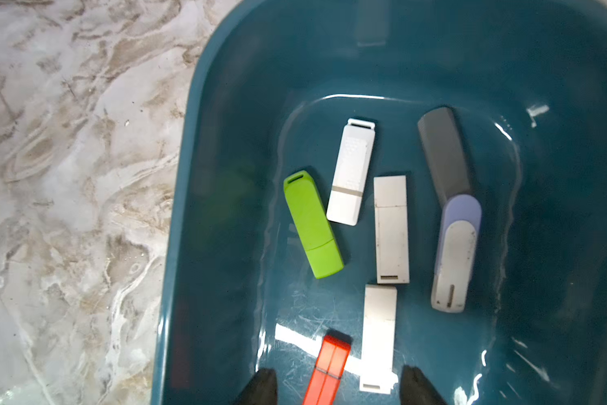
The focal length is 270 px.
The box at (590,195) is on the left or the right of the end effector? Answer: right
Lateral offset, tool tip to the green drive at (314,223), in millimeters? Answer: left by 16 millimeters
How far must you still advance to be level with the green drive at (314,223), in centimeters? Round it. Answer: roughly 8 centimeters
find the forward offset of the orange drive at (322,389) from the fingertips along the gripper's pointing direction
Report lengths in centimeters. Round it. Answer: roughly 4 centimeters
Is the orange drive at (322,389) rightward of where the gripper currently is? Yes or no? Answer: no
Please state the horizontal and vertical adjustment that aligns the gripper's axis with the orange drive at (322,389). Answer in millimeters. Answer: left by 11 millimeters, then down by 64 millimeters
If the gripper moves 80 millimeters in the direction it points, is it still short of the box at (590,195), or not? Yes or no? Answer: no
